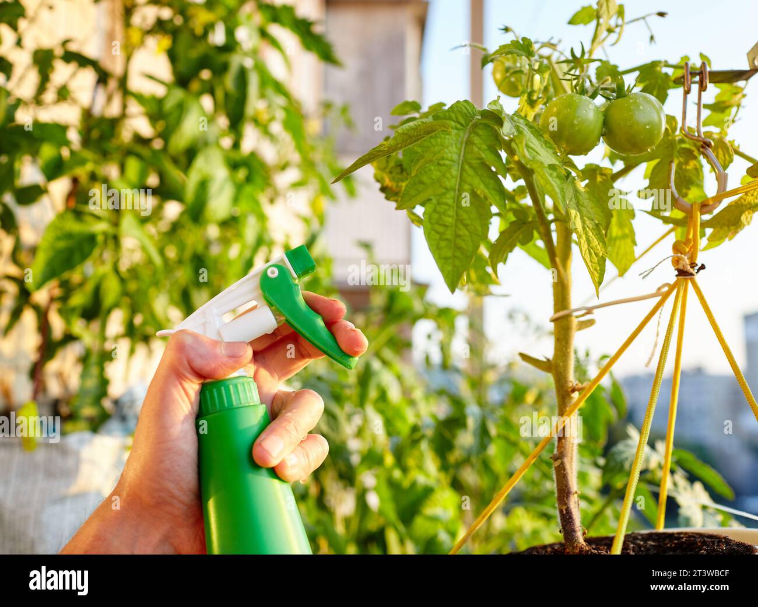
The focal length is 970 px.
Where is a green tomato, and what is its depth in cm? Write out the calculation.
Position in the image: (634, 123)
Opposite edges: (609, 147), (659, 101)
Span in pixels = √((659 - 609)² + (147 - 101)²) = 68 px
Real span ≈ 3.9 cm
Distance from the camera = focal length × real span / span in pixels = 970 × 3.9 / 68 = 55.6 cm
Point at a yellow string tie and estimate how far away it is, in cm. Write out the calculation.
Position in the image: (645, 426)
Opposite edges: (616, 553), (681, 278)
Span in pixels = √((681 - 616)² + (553 - 278)²) = 283 px
Real span ≈ 16.1 cm
Distance from the camera = focal length × real span / span in pixels = 970 × 16.1 / 283 = 55.2 cm
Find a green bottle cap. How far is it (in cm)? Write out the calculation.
Position in the image: (227, 395)
Opposite edges: (200, 402), (257, 387)
Span in pixels = √((257 - 200)² + (402 - 387)²) = 59 px
Real span ≈ 3.5 cm
Distance from the camera = focal length × real span / span in pixels = 970 × 3.5 / 59 = 57.5 cm
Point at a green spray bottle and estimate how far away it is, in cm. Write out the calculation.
Position in the image: (244, 416)
Opposite edges: (237, 553), (267, 263)
Span in pixels = √((267 - 237)² + (553 - 263)²) = 292 px
Real span ≈ 17.1 cm
Distance from the camera = focal length × real span / span in pixels = 970 × 17.1 / 292 = 56.8 cm
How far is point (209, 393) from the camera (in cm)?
57.7
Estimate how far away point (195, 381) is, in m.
0.599
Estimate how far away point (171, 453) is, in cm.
61.1
